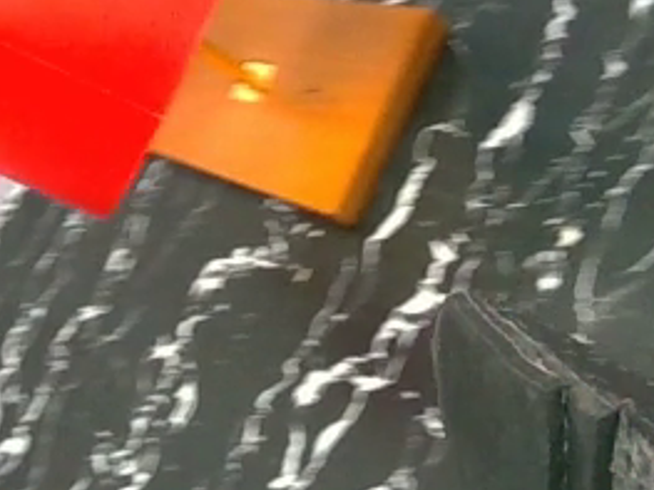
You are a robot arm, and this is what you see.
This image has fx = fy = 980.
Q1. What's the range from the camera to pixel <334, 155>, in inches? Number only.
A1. 20.3

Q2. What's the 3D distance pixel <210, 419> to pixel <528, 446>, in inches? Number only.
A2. 17.0

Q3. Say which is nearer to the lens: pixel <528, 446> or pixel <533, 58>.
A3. pixel <528, 446>

